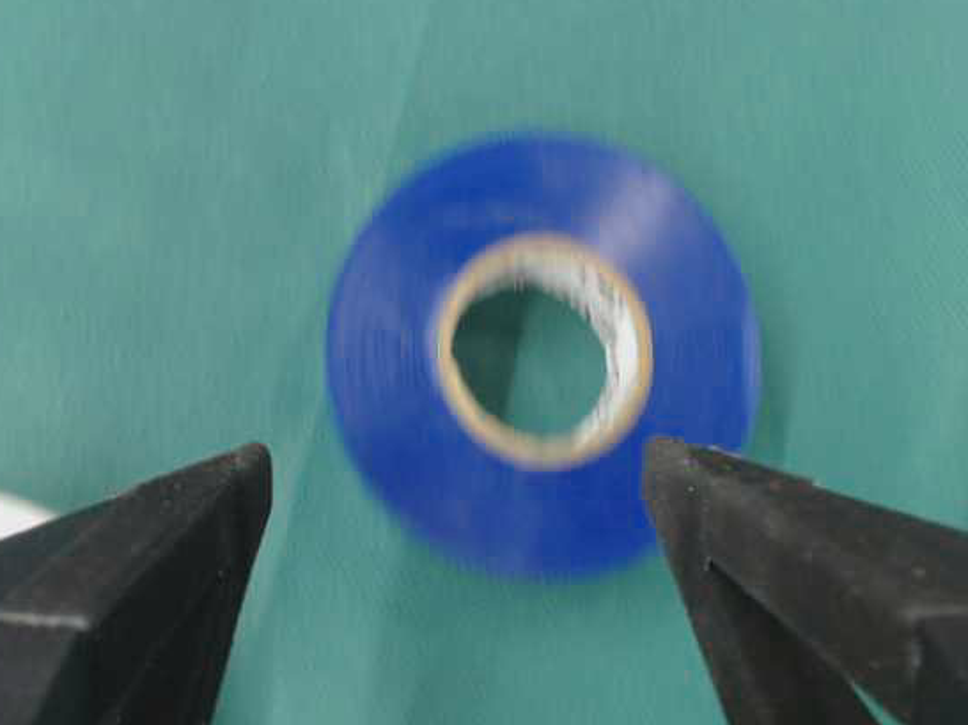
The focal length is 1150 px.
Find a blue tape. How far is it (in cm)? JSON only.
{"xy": [702, 360], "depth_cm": 19.8}
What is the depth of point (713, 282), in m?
0.20
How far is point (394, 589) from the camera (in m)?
0.21
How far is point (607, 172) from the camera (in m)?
0.20
